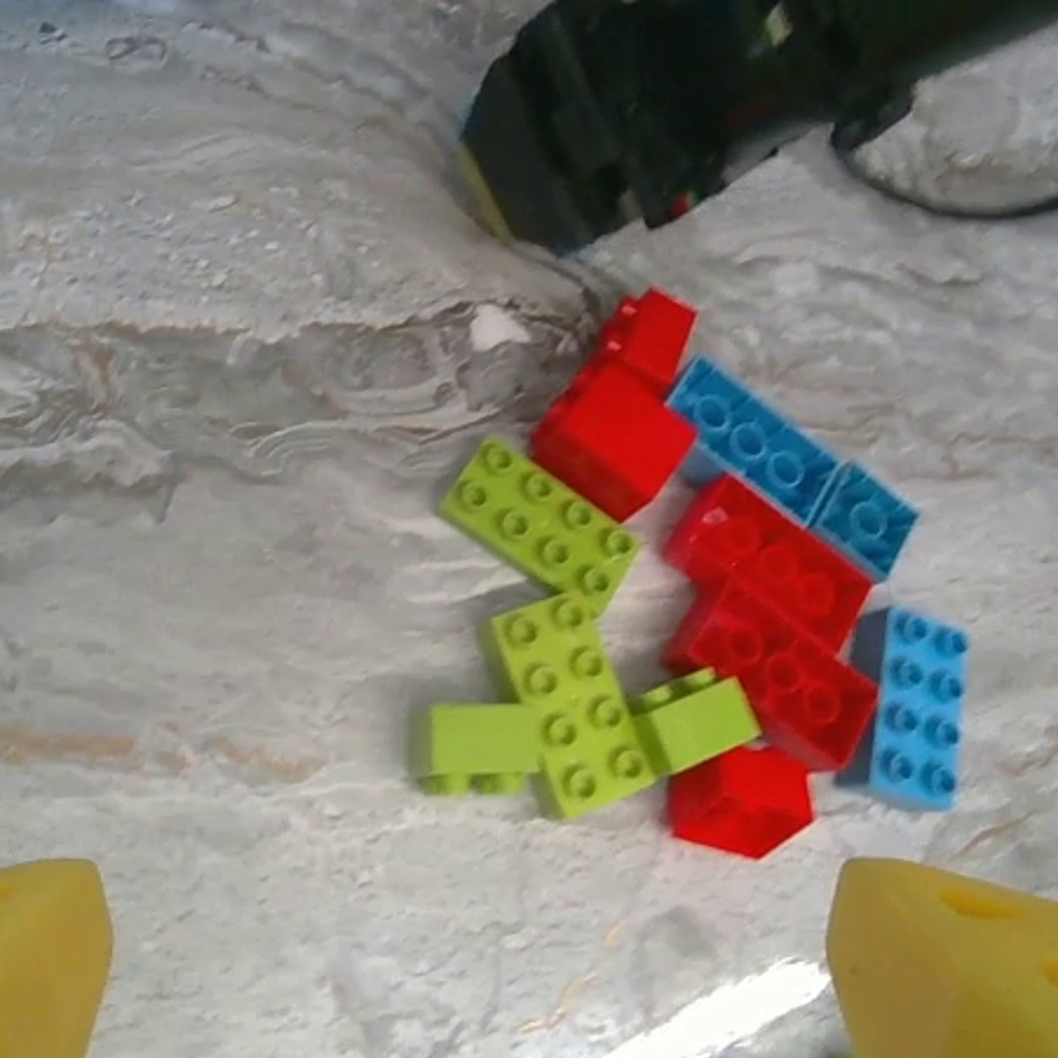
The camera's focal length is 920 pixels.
Query: What is the depth value of the lime green brick seen at 503,503? Answer in meters.
Result: 0.301
Query: The length of the lime green brick seen at 503,503 is what? Answer in meters.
Result: 0.063
Query: Say the depth of the light blue brick seen at 904,763. Answer in meters.
Result: 0.300
